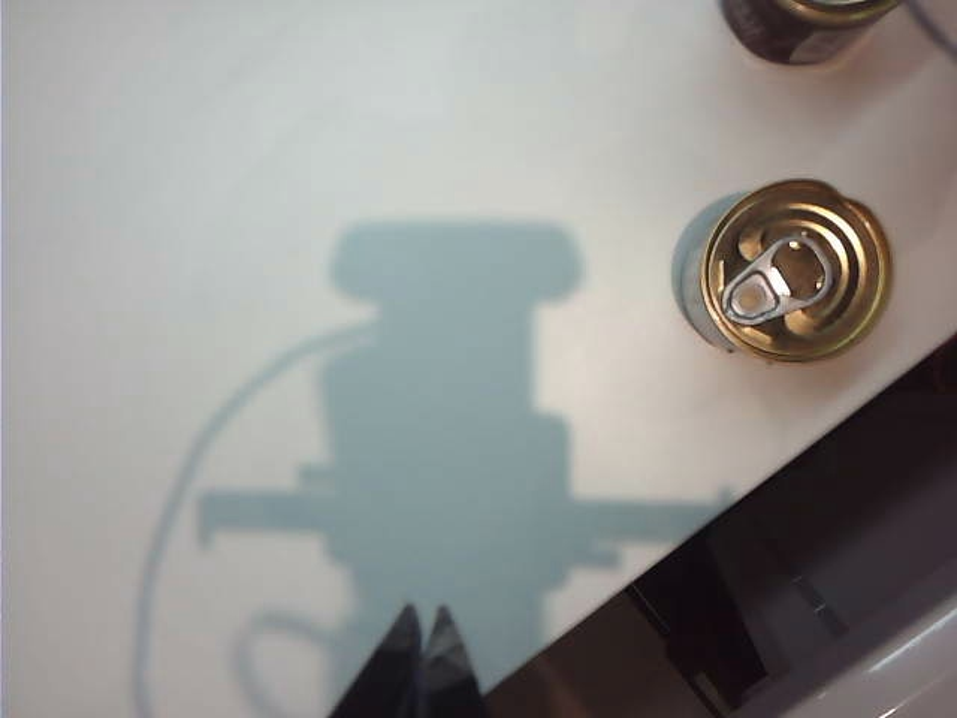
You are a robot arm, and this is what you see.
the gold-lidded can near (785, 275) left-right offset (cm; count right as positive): +9.6
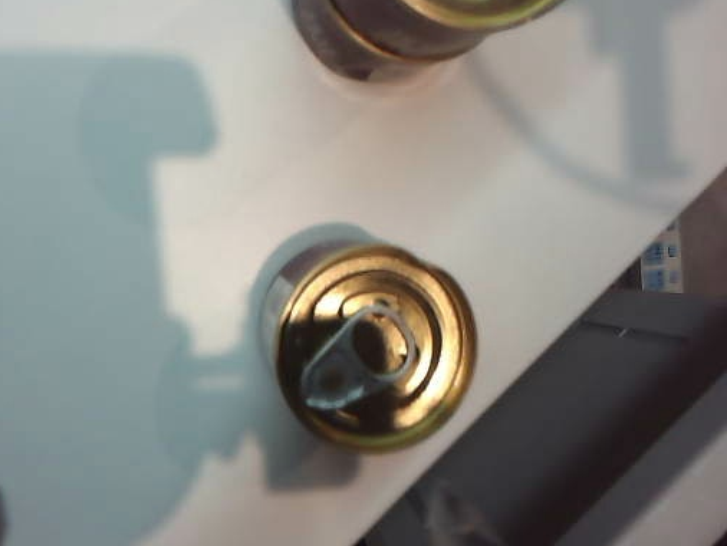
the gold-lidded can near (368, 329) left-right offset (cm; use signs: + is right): +3.2
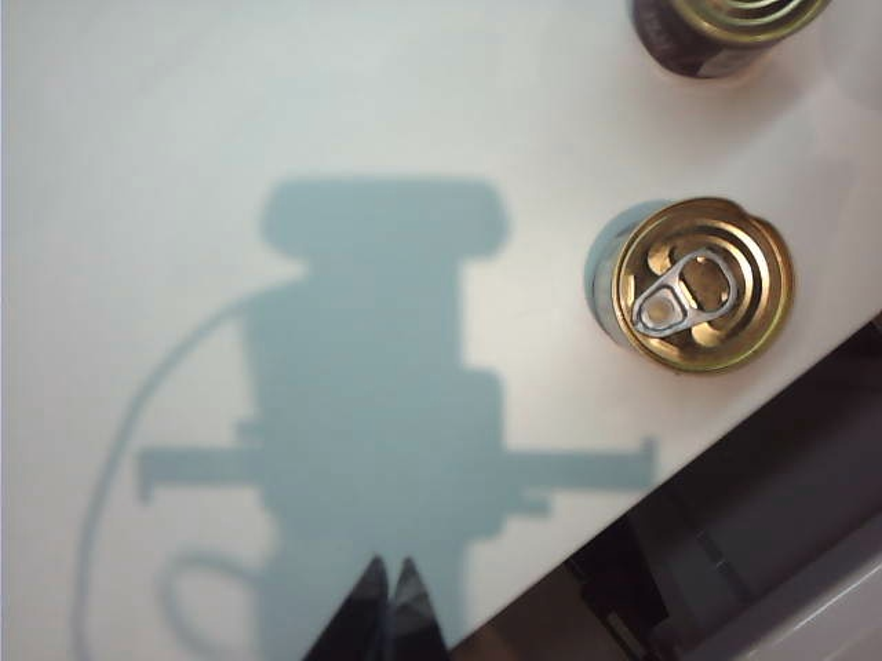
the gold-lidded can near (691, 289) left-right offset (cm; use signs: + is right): +8.2
